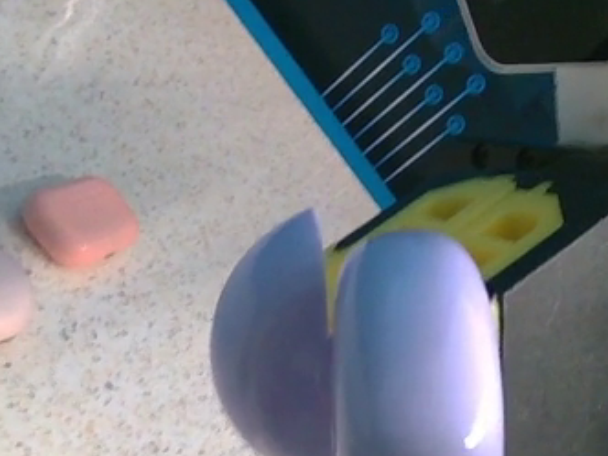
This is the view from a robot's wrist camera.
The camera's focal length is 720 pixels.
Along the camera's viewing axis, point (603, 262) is 119 millimeters out.
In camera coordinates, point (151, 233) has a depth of 438 millimeters.
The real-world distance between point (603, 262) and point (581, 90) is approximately 55 millimeters.
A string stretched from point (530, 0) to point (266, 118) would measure 500 millimeters.
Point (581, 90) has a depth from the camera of 158 millimeters.
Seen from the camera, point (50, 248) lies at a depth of 366 millimeters.
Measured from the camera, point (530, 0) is 141 millimeters away.
